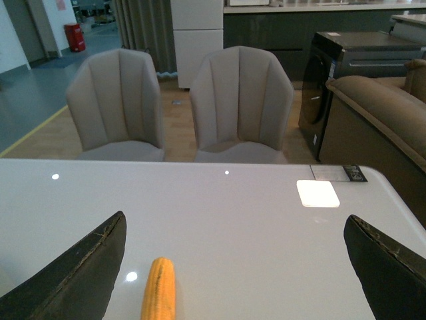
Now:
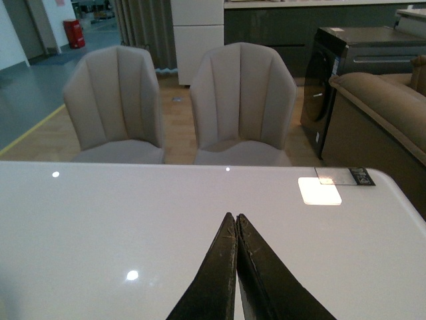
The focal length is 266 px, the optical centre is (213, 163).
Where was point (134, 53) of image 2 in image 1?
[136, 55]
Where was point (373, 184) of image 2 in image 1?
[365, 180]
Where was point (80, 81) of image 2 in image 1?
[83, 83]
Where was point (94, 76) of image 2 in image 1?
[96, 78]
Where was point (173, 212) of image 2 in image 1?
[174, 206]
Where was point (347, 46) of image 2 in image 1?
[343, 50]
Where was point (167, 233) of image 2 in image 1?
[169, 226]
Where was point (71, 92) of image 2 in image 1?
[74, 93]
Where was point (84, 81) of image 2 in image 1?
[86, 82]
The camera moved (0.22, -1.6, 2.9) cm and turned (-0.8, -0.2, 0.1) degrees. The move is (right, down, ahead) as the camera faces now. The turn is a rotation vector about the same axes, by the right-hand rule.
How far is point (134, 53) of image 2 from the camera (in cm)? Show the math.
Match in image 1: (136, 55)
Lens distortion: small
Corrected for the turn = (136, 55) rotated by (0.8, 0.2, -0.1) degrees = (136, 51)
Disparity in x = 136 - 134 = 2 px, too small to triangulate
Depth by eye: about 117.0 cm
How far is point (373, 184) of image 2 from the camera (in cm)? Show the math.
Match in image 1: (365, 180)
Lens distortion: small
Corrected for the turn = (365, 180) rotated by (0.8, 0.2, -0.1) degrees = (366, 176)
Disparity in y = 176 - 184 = -8 px, too small to triangulate
Depth by eye: about 66.1 cm
